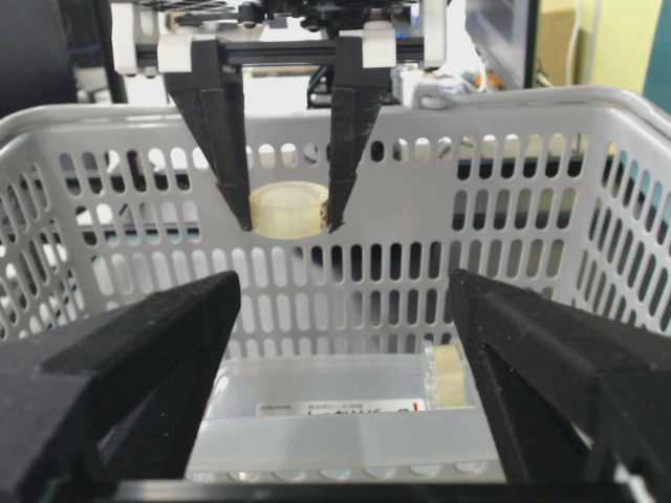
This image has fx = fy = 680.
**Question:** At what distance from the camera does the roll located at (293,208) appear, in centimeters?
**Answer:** about 28.7cm

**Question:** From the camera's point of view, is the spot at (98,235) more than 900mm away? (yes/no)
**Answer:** no

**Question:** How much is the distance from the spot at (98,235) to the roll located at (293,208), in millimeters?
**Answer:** about 182mm

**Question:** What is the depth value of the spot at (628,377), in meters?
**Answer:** about 0.086m

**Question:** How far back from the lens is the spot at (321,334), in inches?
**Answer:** about 17.5in

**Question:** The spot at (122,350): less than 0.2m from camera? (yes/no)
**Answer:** yes

